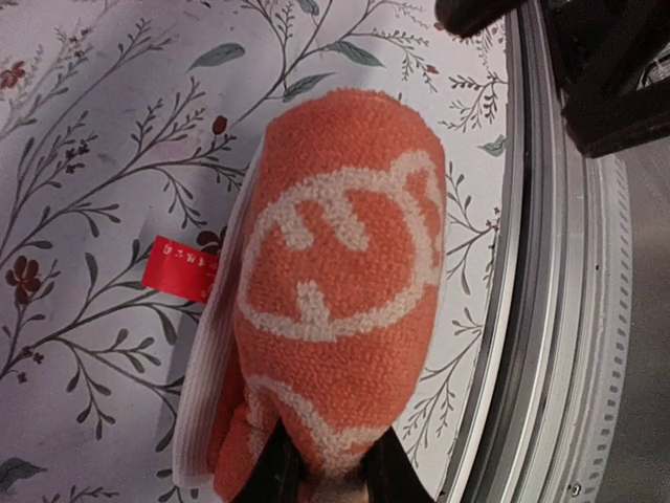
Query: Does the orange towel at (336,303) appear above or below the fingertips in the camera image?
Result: Above.
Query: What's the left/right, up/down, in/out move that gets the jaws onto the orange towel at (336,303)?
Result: Right 1 mm, then up 47 mm, then back 4 mm.
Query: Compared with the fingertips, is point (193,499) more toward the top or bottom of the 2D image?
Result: Bottom.
